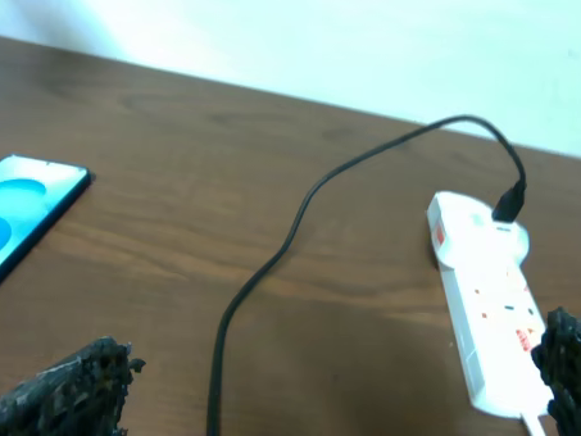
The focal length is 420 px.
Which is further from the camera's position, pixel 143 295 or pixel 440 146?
pixel 440 146

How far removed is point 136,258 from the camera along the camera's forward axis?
0.316m

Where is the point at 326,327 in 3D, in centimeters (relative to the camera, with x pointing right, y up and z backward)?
(2.6, -7.6, -29.0)

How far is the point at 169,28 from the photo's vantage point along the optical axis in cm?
54.4

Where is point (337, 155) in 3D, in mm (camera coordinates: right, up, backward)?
(54, 70, -467)

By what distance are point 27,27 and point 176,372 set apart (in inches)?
21.53

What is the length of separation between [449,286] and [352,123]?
279 mm

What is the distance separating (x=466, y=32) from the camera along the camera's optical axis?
495mm

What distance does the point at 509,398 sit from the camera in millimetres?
242

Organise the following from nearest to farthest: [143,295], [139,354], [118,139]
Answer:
[139,354], [143,295], [118,139]

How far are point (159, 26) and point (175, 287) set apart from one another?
394 mm

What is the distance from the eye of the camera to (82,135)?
1.403 feet

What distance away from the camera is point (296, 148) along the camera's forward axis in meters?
0.466

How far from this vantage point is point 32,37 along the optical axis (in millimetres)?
578

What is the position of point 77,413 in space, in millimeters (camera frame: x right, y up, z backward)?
(-39, -36, -79)

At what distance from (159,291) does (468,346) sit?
0.216m

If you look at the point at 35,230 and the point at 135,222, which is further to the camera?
the point at 135,222

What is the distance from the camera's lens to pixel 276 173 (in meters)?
0.424

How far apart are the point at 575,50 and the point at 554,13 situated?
5.8cm

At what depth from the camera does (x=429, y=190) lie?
1.447 feet

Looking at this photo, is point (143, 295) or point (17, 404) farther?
point (143, 295)

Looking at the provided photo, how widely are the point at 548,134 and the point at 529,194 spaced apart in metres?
0.159

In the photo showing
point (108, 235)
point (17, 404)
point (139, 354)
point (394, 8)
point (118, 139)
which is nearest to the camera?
point (17, 404)
